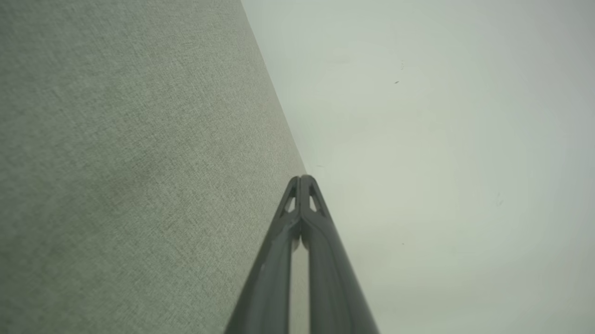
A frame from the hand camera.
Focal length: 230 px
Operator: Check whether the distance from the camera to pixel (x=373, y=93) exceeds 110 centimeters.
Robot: No
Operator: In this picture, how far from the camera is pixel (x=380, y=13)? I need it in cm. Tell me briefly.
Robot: Looking through the camera, pixel (x=380, y=13) is about 41.4 centimeters away.
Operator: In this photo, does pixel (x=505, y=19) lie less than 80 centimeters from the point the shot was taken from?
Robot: Yes
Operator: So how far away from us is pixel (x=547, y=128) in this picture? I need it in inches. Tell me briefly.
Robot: From the lens, pixel (x=547, y=128) is about 17.0 inches away.
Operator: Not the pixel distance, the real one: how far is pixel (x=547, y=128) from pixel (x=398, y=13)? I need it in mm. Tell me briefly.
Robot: Pixel (x=547, y=128) and pixel (x=398, y=13) sit about 388 millimeters from each other.
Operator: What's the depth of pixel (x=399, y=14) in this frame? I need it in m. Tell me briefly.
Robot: From the lens, pixel (x=399, y=14) is about 0.410 meters away.
